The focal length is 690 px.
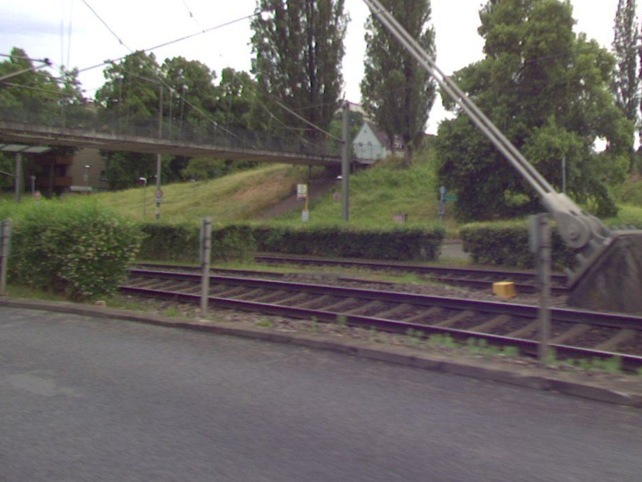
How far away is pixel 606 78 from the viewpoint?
38.3 m

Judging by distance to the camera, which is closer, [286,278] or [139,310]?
[139,310]

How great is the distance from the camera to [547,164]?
36.3m

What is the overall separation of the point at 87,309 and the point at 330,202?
129 feet

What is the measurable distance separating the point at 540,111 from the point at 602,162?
190 inches

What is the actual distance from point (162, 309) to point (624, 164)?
32992 millimetres

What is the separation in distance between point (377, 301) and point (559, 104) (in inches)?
1321

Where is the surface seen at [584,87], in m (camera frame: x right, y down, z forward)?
(15.07, -8.52, 37.58)

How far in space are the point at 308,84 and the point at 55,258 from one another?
55.7m

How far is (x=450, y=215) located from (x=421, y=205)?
3.18m

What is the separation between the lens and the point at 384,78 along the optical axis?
5269cm

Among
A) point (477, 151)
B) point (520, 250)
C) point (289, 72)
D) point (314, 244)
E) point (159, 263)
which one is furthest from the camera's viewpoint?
point (289, 72)

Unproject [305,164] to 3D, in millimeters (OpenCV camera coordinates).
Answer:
(-1057, -5875, 54988)

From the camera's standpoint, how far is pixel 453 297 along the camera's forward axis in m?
11.4

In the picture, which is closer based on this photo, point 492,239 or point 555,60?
point 492,239

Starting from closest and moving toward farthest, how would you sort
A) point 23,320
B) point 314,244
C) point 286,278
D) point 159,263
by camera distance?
1. point 23,320
2. point 286,278
3. point 159,263
4. point 314,244

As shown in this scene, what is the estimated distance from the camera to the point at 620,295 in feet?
30.3

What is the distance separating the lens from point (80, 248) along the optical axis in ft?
39.4

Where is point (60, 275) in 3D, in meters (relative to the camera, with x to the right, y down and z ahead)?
(-4.29, 0.53, 12.69)

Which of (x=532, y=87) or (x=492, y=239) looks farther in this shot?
(x=532, y=87)

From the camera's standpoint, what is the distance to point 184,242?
63.0ft

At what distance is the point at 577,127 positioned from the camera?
4113 centimetres

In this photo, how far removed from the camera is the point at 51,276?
42.4ft
